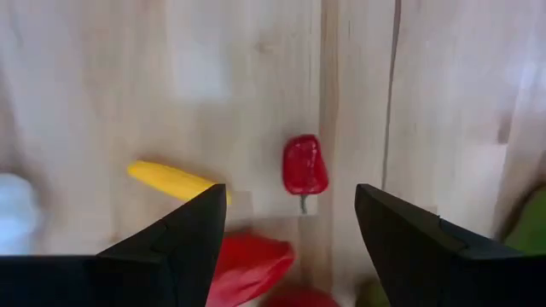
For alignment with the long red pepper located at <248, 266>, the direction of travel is left.
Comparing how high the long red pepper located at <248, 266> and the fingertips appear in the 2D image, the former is lower.
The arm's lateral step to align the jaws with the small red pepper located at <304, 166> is 0.9 cm to the right.
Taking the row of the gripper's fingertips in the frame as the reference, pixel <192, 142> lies above it.
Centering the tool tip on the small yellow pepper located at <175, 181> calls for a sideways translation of 6.6 cm to the left.
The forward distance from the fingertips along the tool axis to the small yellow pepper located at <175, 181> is 4.8 cm.
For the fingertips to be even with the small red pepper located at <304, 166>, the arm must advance 4.7 cm.
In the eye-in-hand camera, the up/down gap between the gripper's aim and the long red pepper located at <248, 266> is 6.5 cm down.
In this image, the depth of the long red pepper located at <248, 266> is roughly 16.3 cm.
